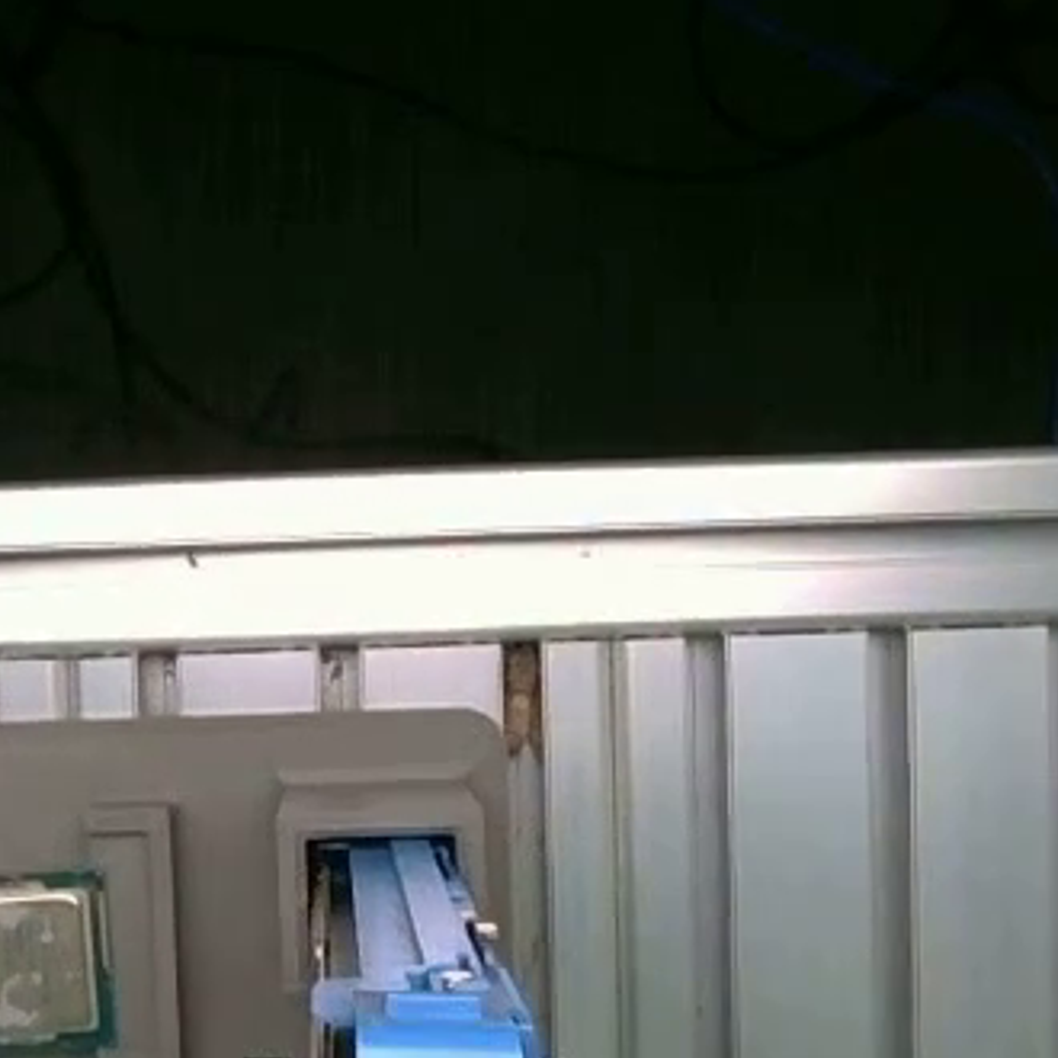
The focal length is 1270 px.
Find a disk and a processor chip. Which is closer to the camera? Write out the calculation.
Disk: at (405, 905), depth ≈ 19.2 cm
Processor chip: at (20, 963), depth ≈ 26.2 cm
Depths: 19.2 < 26.2
Closer to the camera: disk
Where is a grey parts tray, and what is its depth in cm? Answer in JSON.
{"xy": [187, 771], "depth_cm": 27.3}
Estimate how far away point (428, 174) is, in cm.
109.7
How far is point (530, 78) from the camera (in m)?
1.093
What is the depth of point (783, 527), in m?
0.279
